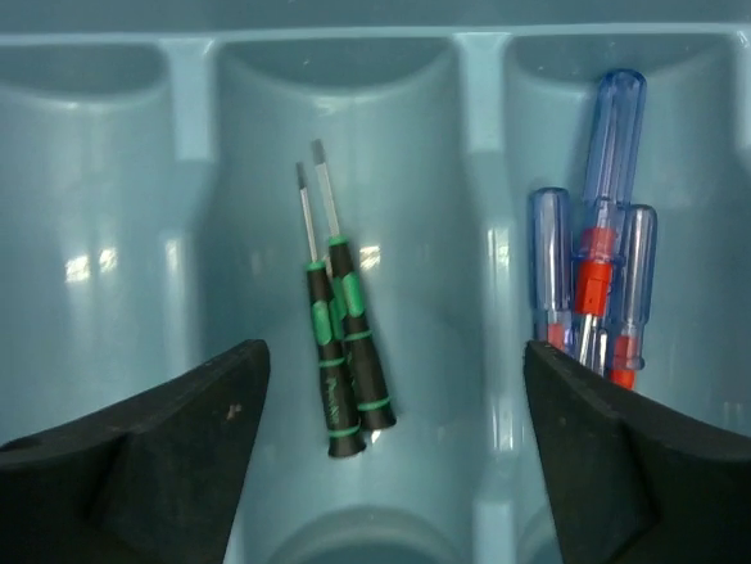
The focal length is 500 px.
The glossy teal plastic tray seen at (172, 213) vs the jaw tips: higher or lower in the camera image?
higher

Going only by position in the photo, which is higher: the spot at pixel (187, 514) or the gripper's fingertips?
the gripper's fingertips

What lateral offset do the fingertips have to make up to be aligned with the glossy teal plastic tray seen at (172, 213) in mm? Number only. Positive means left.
86

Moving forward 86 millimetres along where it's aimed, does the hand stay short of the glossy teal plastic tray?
no

